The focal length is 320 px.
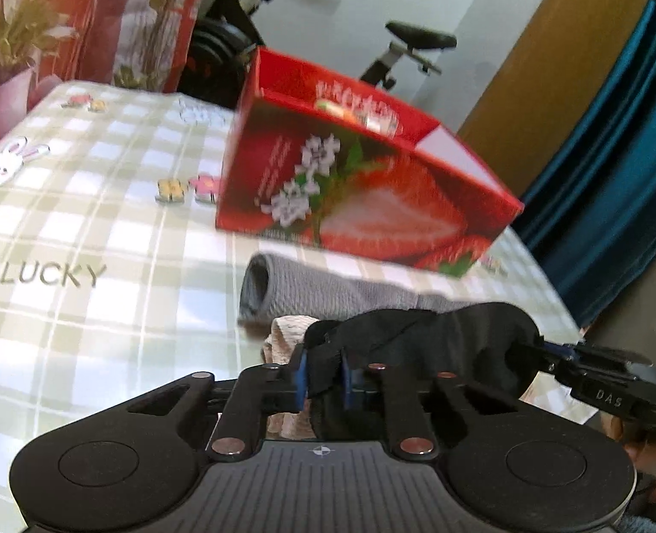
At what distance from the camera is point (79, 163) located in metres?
0.243

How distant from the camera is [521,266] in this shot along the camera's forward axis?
0.532 m

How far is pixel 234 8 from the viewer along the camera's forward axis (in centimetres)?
76.0

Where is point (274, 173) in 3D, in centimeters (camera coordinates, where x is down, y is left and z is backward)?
(-7.2, 4.1, -23.8)

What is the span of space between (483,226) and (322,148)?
8.02 inches

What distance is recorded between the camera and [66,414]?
0.120 metres

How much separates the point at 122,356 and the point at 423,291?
11.61 inches

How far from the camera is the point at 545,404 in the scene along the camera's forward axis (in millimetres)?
290

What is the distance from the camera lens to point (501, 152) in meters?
0.799

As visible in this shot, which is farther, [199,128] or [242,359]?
[199,128]

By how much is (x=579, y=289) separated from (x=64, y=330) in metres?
1.015

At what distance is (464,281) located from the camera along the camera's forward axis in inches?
15.43

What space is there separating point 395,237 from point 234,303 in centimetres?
16.9

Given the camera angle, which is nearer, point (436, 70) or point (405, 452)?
point (405, 452)

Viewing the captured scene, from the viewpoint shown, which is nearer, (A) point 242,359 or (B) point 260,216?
(A) point 242,359

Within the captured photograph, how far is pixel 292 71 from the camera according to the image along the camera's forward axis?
36.6cm

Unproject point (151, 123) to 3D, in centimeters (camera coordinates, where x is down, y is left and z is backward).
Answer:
(-19.0, 23.1, -34.5)
